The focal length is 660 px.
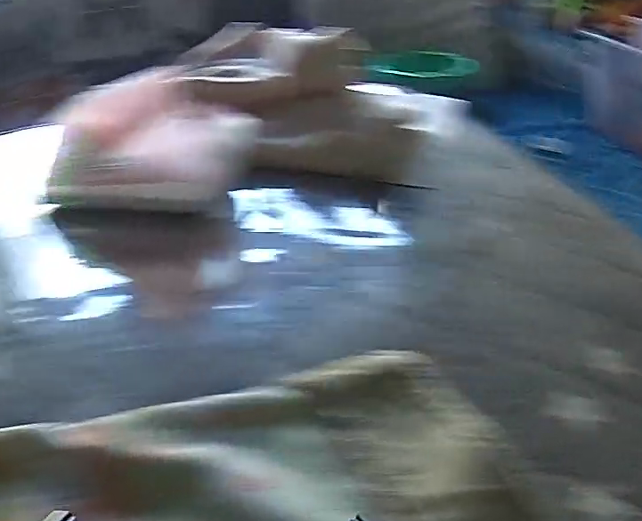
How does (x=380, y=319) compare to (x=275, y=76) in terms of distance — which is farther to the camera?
(x=275, y=76)

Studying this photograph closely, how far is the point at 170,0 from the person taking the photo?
1743 millimetres

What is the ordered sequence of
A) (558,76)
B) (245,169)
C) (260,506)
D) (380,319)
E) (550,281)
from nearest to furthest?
(260,506) < (380,319) < (550,281) < (245,169) < (558,76)

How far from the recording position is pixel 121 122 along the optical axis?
383 millimetres

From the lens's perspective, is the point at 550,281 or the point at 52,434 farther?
the point at 550,281

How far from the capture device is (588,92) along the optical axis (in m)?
1.627

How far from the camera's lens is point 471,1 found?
192.9 centimetres

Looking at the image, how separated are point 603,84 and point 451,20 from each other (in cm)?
58.0

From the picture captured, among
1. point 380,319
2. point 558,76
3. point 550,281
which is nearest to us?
point 380,319

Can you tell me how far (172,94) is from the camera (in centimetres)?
36.7

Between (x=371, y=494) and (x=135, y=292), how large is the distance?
0.546 ft

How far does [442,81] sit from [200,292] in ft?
4.686

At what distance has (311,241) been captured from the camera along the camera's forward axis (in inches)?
14.23

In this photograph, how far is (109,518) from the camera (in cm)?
19.2

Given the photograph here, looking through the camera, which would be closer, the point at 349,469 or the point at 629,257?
the point at 349,469

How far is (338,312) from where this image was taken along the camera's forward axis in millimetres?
300

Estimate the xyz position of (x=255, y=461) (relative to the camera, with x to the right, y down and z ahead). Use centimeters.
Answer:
(-2.1, 6.7, 21.4)

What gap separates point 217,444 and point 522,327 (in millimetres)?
151

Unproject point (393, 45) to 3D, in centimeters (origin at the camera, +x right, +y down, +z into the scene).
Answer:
(22.2, -62.5, 185.2)

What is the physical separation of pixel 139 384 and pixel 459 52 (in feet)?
5.937

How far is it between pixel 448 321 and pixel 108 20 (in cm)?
168.6

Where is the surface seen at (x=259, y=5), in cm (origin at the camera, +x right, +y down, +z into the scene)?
(-15.9, -77.2, 189.0)

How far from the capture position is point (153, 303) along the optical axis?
12.11 inches
